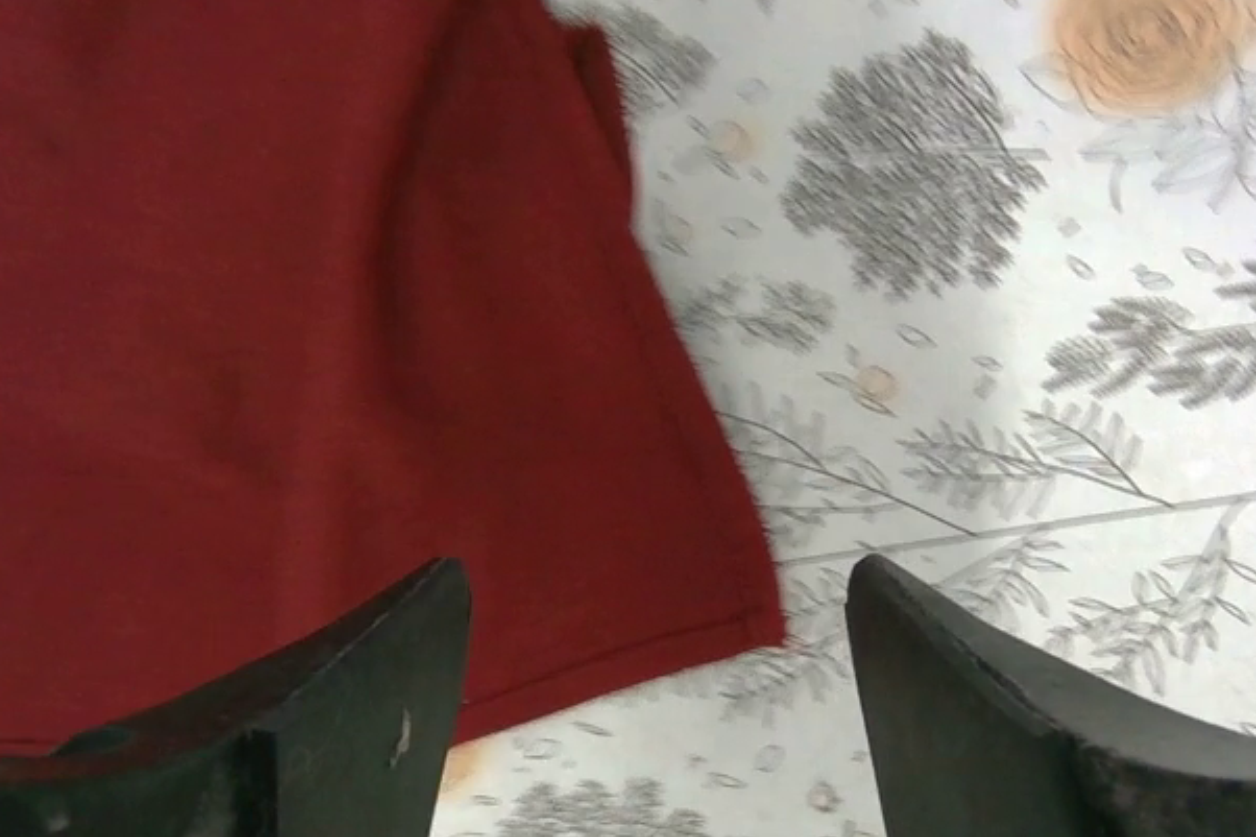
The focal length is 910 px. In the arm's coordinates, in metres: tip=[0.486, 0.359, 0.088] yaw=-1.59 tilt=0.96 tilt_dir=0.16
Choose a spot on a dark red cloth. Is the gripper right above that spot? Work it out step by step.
Dark red cloth: at (226, 347)
Going straight down, the gripper lands at: (738, 559)
Offset right in the image ≈ -0.135 m
Offset up in the image ≈ 0.057 m
Image right, in the arm's axes = (cos(yaw), sin(yaw)) = (cos(-1.59), sin(-1.59)) = (-0.019, -1.000)
Image up, in the arm's axes = (-sin(yaw), cos(yaw)) = (1.000, -0.019)
Move = offset right · image right + offset up · image up = -0.135 · (-0.019, -1.000) + 0.057 · (1.000, -0.019) = (0.060, 0.134) m
Goal = tip + move = (0.486, 0.359) + (0.060, 0.134) = (0.546, 0.493) m
Distance to move = √(0.060² + 0.134²) = 0.147 m
Lined up (within 0.02 m)? 0.147 ≥ 0.02, so no
